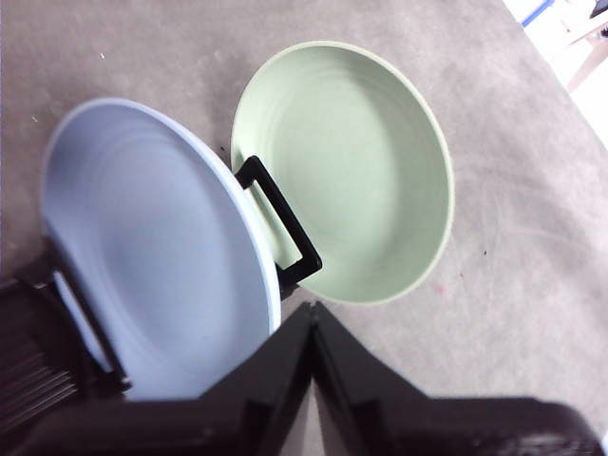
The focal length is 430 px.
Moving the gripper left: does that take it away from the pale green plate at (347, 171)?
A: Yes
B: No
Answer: A: Yes
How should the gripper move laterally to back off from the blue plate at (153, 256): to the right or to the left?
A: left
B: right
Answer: B: right
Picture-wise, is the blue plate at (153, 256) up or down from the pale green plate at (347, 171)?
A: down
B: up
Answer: A: down
